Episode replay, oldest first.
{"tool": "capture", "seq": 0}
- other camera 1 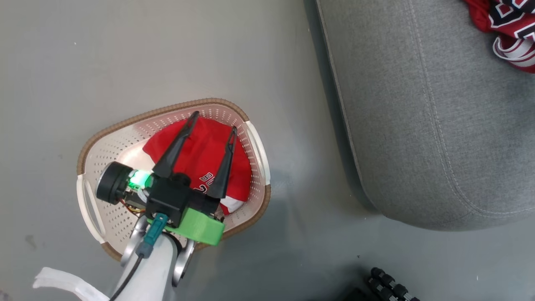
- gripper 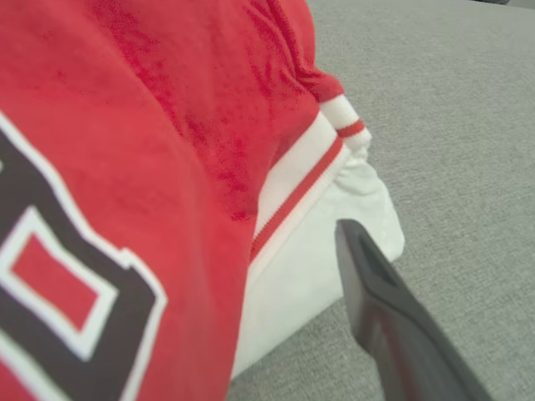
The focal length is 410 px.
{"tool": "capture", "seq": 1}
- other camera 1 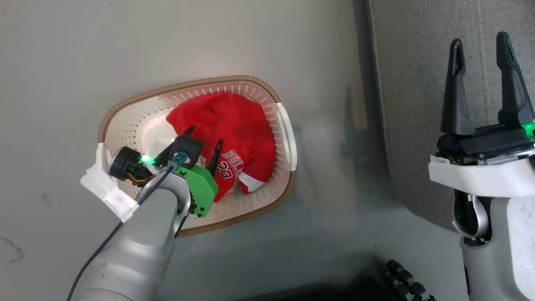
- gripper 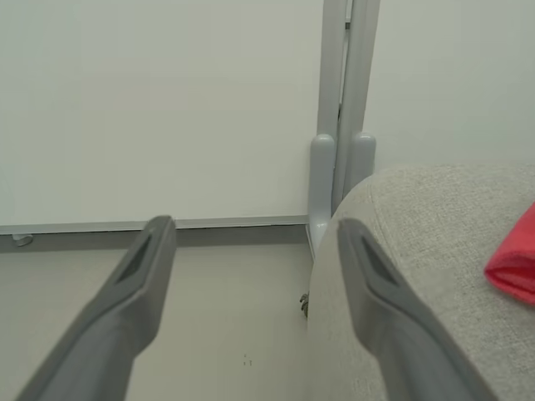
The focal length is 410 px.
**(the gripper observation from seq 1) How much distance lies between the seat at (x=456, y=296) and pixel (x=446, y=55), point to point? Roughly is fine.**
48 centimeters

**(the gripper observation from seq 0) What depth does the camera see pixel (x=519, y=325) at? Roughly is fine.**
17 centimeters

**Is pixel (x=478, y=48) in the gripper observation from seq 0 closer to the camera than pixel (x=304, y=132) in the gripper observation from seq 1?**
yes

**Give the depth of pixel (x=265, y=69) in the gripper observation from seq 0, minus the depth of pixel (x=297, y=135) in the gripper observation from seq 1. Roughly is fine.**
-53 centimeters

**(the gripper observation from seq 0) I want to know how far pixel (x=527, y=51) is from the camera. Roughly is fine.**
38 centimeters

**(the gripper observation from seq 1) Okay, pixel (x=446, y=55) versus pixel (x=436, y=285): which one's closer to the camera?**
pixel (x=436, y=285)

